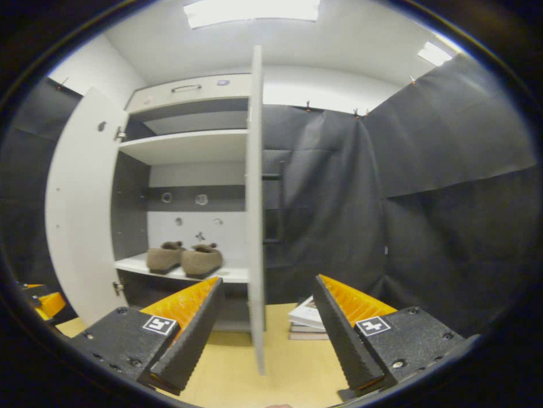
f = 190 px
**Question:** Looking at this photo, what's the depth of pixel 383,268 in mm? Just the number.
**Answer:** 965

**Question:** Looking at this photo, what's the depth of the shoes at 163,258 in mm? Just the number.
**Answer:** 410

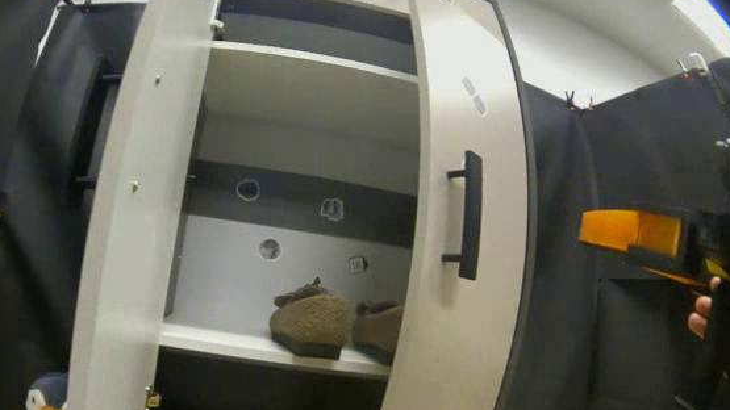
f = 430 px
**Question:** Looking at this photo, what's the depth of pixel 196,179 in mm? Just the number.
**Answer:** 706

**Question:** Looking at this photo, what's the depth of pixel 41,142 in mm? Just the number.
**Answer:** 888

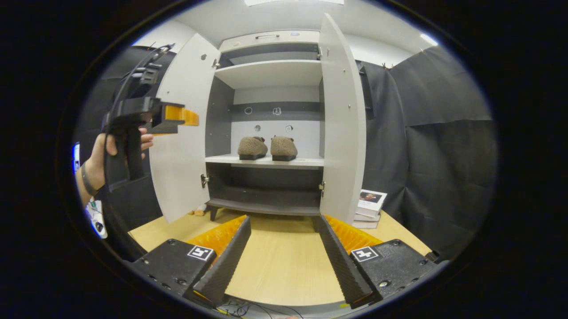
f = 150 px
**Question:** Looking at this photo, what's the depth of the pale wooden table at 284,261 in mm? Just the number.
**Answer:** 335

**Question:** Looking at this photo, what's the depth of the white-and-grey shoe cabinet at 266,73 in mm? Just the number.
**Answer:** 539

